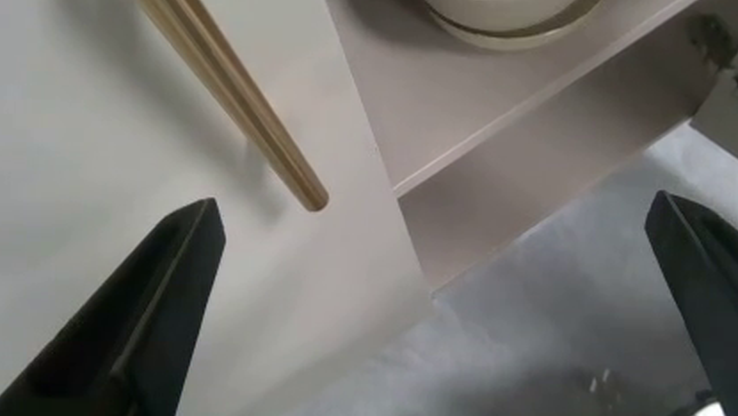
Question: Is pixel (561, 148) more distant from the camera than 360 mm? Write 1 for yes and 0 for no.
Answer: 1

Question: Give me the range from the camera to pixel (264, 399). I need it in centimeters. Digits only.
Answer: 59.8

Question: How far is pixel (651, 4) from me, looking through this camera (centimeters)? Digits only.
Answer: 41.9

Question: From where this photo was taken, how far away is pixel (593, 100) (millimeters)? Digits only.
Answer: 733

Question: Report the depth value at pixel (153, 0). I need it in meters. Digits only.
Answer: 0.133

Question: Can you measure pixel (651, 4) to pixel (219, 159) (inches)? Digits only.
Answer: 13.6

